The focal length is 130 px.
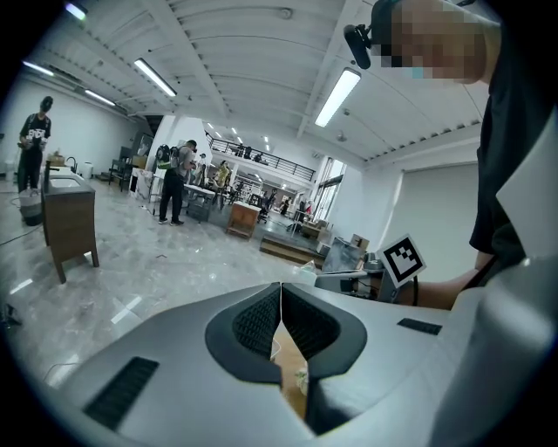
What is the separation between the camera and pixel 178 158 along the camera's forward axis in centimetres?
186.0

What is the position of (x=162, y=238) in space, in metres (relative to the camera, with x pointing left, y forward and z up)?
(1.871, 1.681, -0.287)

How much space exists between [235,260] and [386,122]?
11.183 ft

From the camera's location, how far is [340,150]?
297.2 centimetres

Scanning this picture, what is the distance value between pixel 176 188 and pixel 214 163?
3431 mm

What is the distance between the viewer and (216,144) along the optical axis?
16.105 ft

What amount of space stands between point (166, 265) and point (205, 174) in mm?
3634

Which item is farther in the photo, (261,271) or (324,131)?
(324,131)

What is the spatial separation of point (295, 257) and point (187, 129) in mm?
5202

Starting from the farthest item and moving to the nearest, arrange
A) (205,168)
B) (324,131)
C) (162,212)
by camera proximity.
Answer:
(205,168)
(324,131)
(162,212)

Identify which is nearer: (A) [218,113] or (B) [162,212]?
(B) [162,212]

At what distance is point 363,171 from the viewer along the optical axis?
3105mm

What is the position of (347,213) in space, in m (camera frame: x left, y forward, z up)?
(-1.887, 3.430, 0.207)

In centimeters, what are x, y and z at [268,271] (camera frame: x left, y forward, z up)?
(19.1, 205.9, -83.5)

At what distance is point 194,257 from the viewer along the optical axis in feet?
5.41

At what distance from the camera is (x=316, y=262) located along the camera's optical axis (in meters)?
2.93

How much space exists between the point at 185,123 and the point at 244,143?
7.494 feet

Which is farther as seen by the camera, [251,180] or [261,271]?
[251,180]

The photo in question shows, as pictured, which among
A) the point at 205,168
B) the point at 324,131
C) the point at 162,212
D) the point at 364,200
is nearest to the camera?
the point at 162,212

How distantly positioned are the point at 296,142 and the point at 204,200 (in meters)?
2.84

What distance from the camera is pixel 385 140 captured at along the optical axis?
1927 mm

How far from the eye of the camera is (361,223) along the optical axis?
9.209ft

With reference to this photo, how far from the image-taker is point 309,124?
2.51 meters
